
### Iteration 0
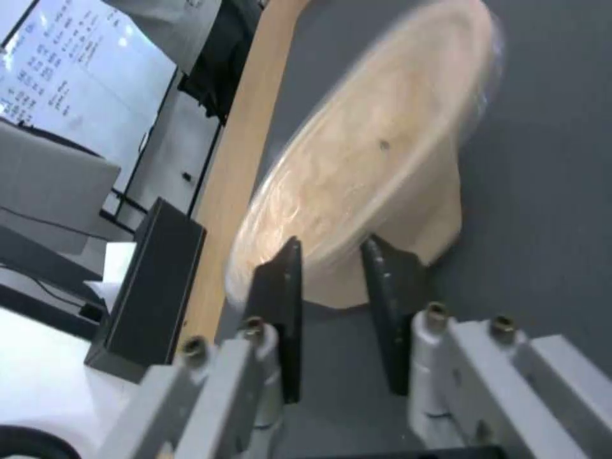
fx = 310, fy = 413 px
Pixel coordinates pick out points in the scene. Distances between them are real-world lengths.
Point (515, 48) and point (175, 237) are 48.0 cm apart.
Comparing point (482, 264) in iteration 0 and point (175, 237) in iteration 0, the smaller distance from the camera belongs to point (482, 264) in iteration 0.
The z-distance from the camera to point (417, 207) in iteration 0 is 15.0 cm.

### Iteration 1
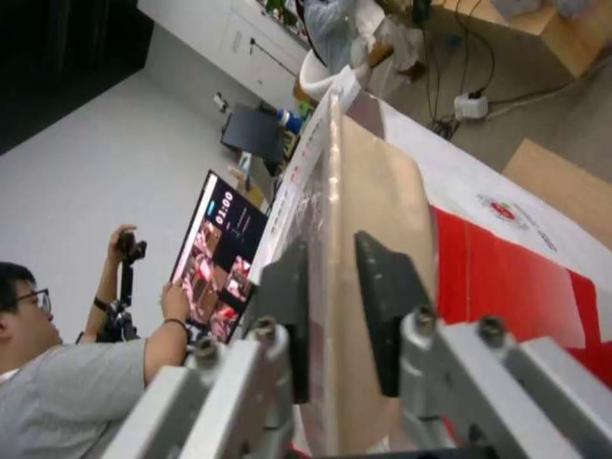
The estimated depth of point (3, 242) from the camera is 267.1 cm.
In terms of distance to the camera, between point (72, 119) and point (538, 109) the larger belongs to point (72, 119).
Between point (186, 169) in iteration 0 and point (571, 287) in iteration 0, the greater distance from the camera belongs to point (186, 169) in iteration 0.

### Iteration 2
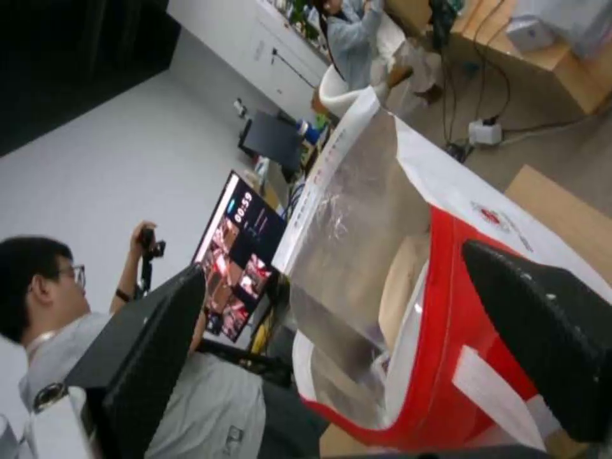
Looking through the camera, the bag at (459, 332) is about 24.1 cm away.
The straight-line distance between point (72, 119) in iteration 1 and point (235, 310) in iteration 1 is 401.0 cm.
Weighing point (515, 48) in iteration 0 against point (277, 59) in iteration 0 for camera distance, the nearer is point (515, 48) in iteration 0.
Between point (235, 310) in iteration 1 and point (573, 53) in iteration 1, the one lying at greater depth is point (235, 310) in iteration 1.
